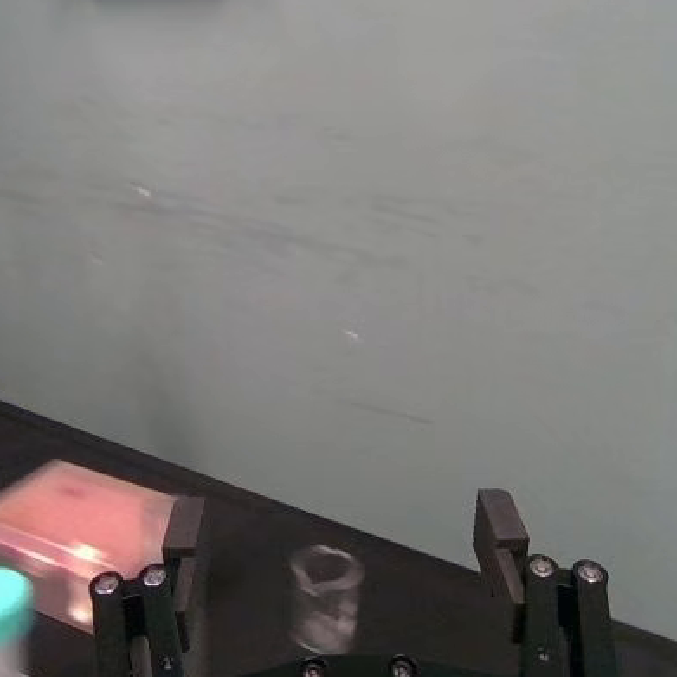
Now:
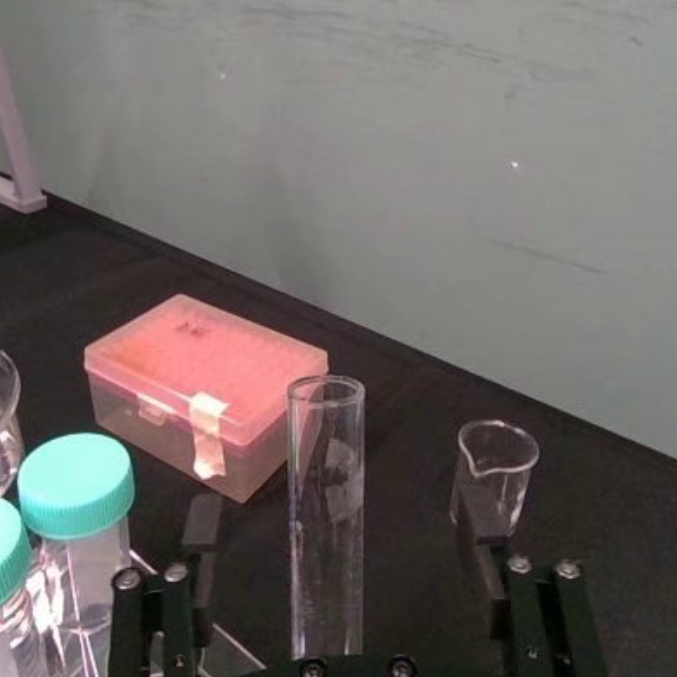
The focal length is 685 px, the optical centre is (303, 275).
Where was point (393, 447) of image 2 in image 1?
[249, 582]
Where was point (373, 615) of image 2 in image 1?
out of view
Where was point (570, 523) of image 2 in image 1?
[392, 630]
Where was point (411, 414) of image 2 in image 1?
[264, 553]
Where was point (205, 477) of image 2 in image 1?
[83, 621]
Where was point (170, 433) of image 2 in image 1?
[52, 584]
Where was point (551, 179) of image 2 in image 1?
[382, 345]
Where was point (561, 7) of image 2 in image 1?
[376, 211]
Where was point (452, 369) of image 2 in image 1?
[300, 512]
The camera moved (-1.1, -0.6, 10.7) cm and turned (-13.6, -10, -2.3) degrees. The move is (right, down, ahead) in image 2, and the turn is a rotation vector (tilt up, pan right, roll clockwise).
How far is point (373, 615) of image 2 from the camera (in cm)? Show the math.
Same point in image 1: out of view, so can't triangulate
Depth ~ 31.0 cm
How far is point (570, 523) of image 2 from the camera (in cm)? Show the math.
Same point in image 1: (392, 630)
Lens distortion: small
Corrected for the turn = (392, 630) rotated by (13.6, 10, 2.3) degrees = (494, 457)
Shift in x = 494 - 570 = -76 px
Pixels from centre = 494 - 303 = 191 px
Depth = (focal length * move right - pixels from centre * move ahead) / shift = (685 * (-1.1) - 191 * 10.7) / (-76) = (-753.5 - 2043.7) / (-76) = -2797.2 / (-76) = 36.8 cm
